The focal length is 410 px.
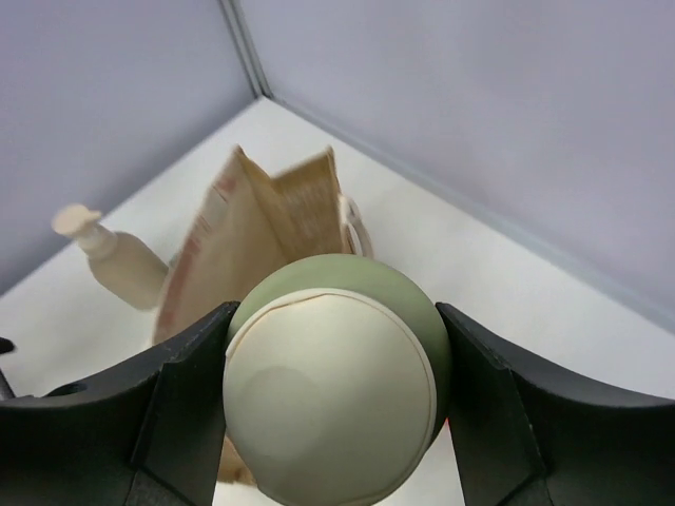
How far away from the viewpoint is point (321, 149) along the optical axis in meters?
0.839

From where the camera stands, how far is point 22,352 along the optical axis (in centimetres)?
68.5

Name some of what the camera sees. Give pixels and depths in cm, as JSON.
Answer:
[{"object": "bag", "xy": [265, 221], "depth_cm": 52.9}]

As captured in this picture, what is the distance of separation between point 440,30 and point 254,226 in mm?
322

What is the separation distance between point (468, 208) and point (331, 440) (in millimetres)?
647

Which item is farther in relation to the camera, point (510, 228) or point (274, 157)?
point (274, 157)

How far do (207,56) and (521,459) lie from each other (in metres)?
0.869

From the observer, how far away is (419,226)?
71.6 cm

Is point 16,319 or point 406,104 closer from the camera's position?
point 406,104

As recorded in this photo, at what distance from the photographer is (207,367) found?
10.9cm

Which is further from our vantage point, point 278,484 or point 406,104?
point 406,104

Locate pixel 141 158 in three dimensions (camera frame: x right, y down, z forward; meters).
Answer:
(-0.391, -0.194, 0.803)

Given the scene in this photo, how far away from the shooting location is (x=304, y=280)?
112mm

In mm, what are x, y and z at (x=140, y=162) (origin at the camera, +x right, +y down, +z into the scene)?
(-395, -186, 806)

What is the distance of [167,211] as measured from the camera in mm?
806

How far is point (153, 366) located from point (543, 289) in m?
0.645

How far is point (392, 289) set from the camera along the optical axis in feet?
0.367

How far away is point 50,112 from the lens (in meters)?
0.646
